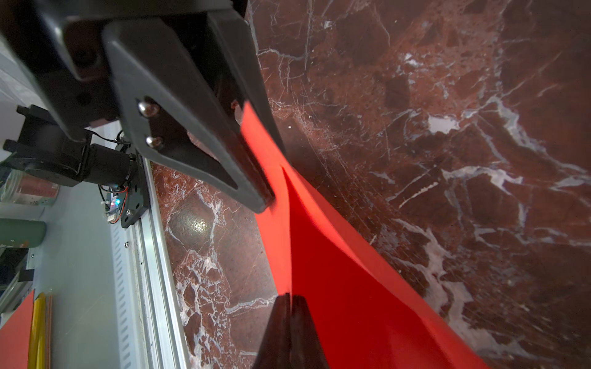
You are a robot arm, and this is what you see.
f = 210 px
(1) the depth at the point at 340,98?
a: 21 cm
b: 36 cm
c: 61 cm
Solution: a
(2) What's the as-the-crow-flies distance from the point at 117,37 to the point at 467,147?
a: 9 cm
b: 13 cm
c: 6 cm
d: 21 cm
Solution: d
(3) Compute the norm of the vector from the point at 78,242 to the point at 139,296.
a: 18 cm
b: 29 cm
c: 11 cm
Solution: b
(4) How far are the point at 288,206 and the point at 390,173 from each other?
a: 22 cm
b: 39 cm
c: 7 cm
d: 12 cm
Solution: d
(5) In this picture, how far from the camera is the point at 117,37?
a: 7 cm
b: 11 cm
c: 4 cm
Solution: a
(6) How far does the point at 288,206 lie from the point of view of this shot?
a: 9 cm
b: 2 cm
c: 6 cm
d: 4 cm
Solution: a
